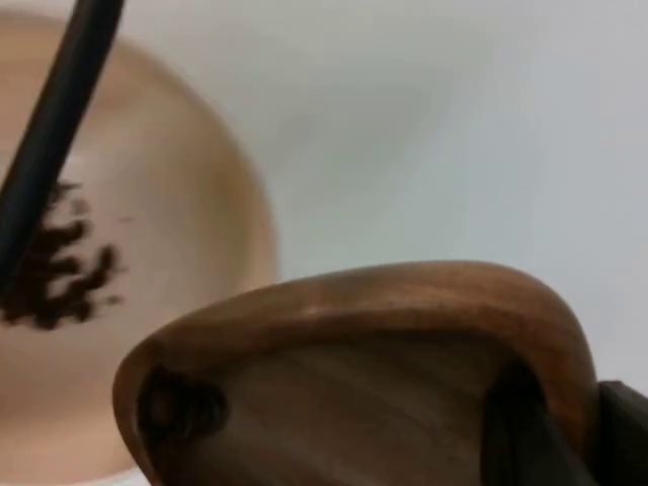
> Is point 492,433 nearer the camera than the beige bowl @ 172,243, or is it the reverse?
point 492,433
> Where along the depth axis is point 485,413, counting from the camera?
11.8 cm
> Taking depth into account, what's the distance between the beige bowl @ 172,243 and point 63,352?
8.2 cm
